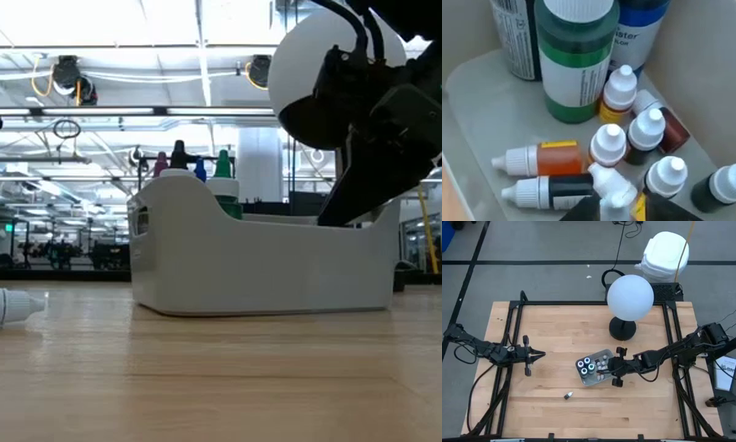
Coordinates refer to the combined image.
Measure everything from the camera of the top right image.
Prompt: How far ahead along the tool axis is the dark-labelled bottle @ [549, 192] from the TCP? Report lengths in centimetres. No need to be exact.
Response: Roughly 3 cm ahead of the tips.

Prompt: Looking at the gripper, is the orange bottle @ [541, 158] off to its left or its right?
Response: I'd say left.

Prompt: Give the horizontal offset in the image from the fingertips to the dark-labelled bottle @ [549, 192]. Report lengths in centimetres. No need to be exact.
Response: Best guess: 3 cm to the left.

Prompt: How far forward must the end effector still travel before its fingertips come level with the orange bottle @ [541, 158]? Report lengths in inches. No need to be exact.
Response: 2 in forward.

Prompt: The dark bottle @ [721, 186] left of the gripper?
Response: No

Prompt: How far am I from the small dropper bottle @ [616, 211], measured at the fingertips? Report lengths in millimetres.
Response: It measures 20 mm.

